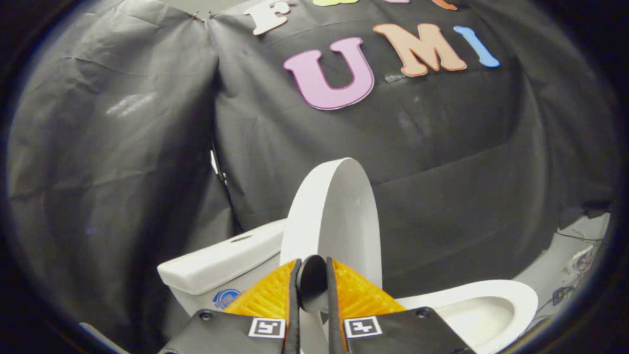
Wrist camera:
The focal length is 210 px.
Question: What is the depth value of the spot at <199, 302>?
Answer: 17.5 cm.

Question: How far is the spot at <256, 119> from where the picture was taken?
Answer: The depth is 71.2 cm.

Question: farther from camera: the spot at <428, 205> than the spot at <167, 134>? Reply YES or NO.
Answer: YES

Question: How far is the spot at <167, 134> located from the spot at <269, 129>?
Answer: ~35.5 cm

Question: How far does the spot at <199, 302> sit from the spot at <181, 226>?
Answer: About 33.5 cm, straight-line.

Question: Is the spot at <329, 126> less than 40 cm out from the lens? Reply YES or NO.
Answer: NO

